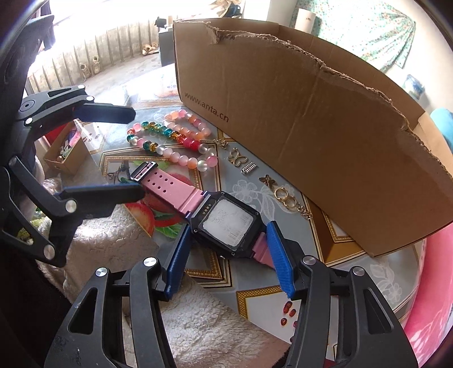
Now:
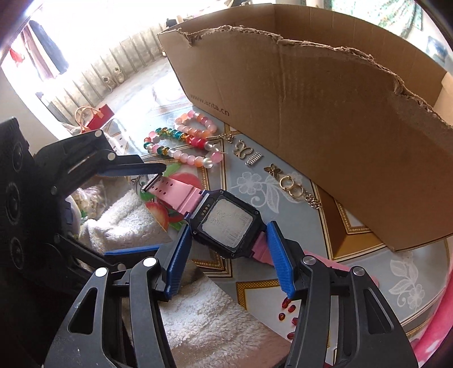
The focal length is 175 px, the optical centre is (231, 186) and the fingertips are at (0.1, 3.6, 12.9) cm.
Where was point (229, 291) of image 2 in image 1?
[228, 301]
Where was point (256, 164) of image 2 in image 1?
[251, 173]
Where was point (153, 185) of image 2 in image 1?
[149, 178]
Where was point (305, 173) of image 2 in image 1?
[298, 186]
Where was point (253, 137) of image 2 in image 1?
[249, 147]
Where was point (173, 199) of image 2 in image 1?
[175, 197]
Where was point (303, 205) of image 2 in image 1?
[296, 216]
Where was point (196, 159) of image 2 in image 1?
[190, 160]
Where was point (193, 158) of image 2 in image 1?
[186, 159]
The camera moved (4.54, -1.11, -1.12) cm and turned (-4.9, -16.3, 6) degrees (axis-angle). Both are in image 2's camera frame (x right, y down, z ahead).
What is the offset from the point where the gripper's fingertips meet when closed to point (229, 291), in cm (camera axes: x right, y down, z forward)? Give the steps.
Same point in image 1: (228, 301)
Lens distortion: significant, but it mostly cancels in the depth
Corrected for the turn = (228, 301) rotated by (4.9, 16.3, -6) degrees = (289, 282)
Disparity in x = 289 - 229 = 60 px
Pixels from centre = 289 - 231 = 58 px
Depth = (focal length * move right - pixels from centre * move ahead) / disparity = (175 * 4.54 - 58 * (-1.12)) / 60 = (794.5 - (-64.96)) / 60 = 859.46 / 60 = 14.3 cm
Right of the camera: about -0.1 cm
Down from the camera: about 9.9 cm
From the fingertips = (right, down, depth) - fingertips = (-0.1, 9.9, 14.3) - (0.1, 3.6, 12.9) = (-0.2, 6.3, 1.4) cm
Is that point where the fingertips would close? no
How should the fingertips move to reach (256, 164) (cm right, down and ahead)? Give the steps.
Same point in image 1: (251, 173)
Lens distortion: small
Corrected for the turn = (251, 173) rotated by (4.9, 16.3, -6) degrees = (303, 151)
Disparity in x = 303 - 256 = 47 px
Pixels from centre = 303 - 231 = 72 px
Depth = (focal length * move right - pixels from centre * move ahead) / disparity = (175 * 4.54 - 72 * (-1.12)) / 47 = (794.5 - (-80.64)) / 47 = 875.14 / 47 = 18.6 cm
Right of the camera = (x - centre x) * depth / focal length = (256 - 231) * 18.6 / 175 = 2.7 cm
Down from the camera = (y - centre y) * depth / focal length = (164 - 186) * 18.6 / 175 = -2.3 cm
From the fingertips = (right, down, depth) - fingertips = (2.7, -2.3, 18.6) - (0.1, 3.6, 12.9) = (2.6, -5.9, 5.7) cm
Is that point where the fingertips would close? no
